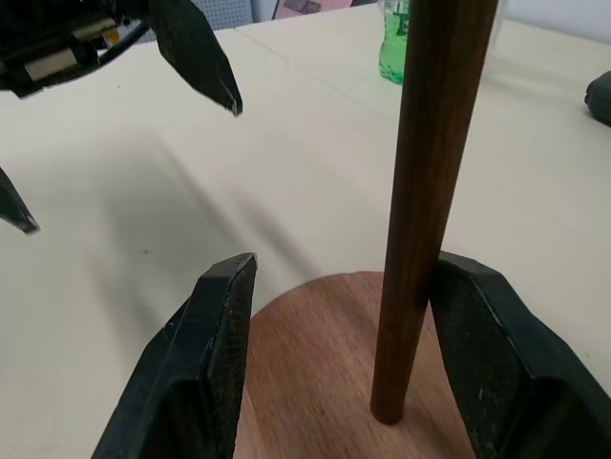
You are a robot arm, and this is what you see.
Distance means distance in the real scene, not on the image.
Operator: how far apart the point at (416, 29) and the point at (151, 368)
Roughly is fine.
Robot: 71 millimetres
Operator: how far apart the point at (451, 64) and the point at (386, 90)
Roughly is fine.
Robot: 364 millimetres
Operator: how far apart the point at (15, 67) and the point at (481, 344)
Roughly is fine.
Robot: 168 millimetres
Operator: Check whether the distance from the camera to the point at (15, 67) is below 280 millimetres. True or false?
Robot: True
